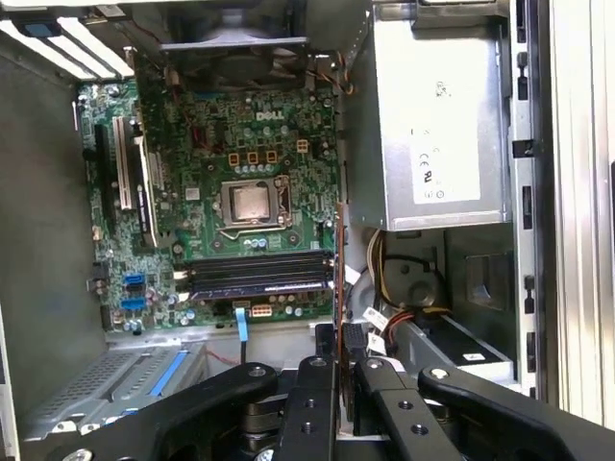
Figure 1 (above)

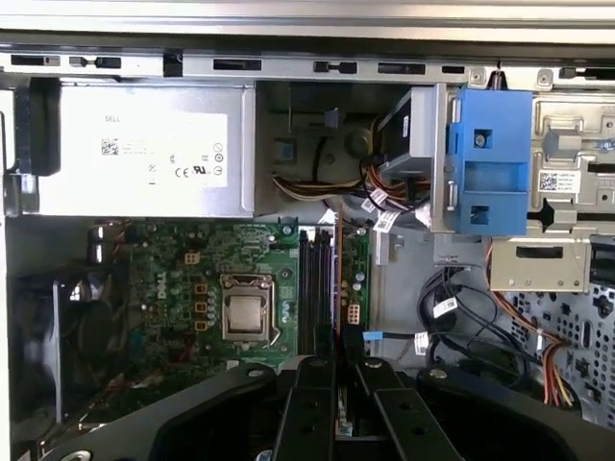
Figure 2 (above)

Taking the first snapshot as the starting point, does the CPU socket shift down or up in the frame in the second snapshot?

down

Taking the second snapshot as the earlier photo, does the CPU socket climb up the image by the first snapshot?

yes

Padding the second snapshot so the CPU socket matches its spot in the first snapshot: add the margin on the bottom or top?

bottom

